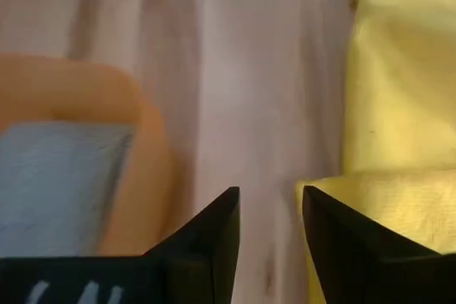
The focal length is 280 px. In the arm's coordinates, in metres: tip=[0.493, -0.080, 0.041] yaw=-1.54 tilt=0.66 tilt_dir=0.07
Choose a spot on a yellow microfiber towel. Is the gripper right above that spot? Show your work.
Yellow microfiber towel: at (428, 180)
Where the gripper would land: (267, 209)
Error right in the image ≈ 0.087 m
Error up in the image ≈ 0.015 m
Image right, in the arm's axes = (cos(yaw), sin(yaw)) = (cos(-1.54), sin(-1.54)) = (0.031, -1.000)
Image up, in the arm's axes = (-sin(yaw), cos(yaw)) = (1.000, 0.031)
Move = error right × image right + error up × image up = 0.087 × (0.031, -1.000) + 0.015 × (1.000, 0.031) = (0.018, -0.087) m
Target = tip + move = (0.493, -0.080) + (0.018, -0.087) = (0.511, -0.167) m
Distance to move = √(0.018² + (-0.087)²) = 0.089 m
Lined up (within 0.02 m)? 0.089 ≥ 0.02, so no
